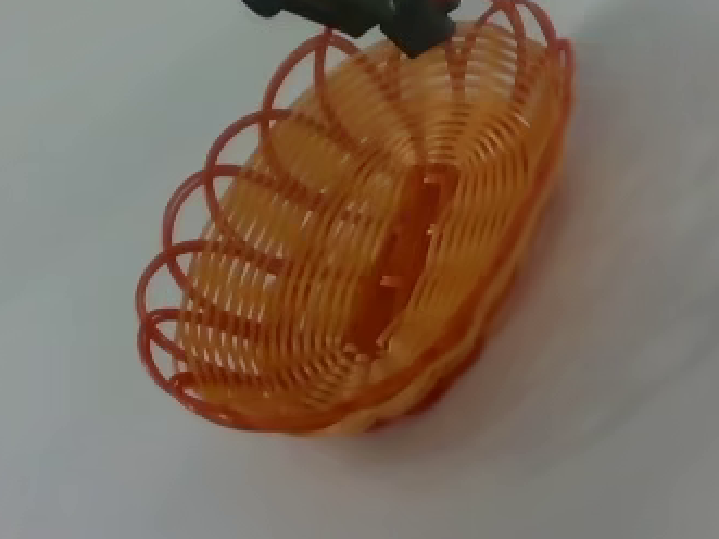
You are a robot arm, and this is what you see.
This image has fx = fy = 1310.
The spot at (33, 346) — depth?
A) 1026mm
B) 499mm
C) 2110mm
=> B
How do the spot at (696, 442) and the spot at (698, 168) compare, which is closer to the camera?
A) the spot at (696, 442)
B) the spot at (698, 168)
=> A
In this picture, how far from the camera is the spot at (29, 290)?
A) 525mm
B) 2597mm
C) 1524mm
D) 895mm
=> A
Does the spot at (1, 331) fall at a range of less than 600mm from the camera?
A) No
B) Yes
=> B
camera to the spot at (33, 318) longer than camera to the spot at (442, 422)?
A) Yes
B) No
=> A
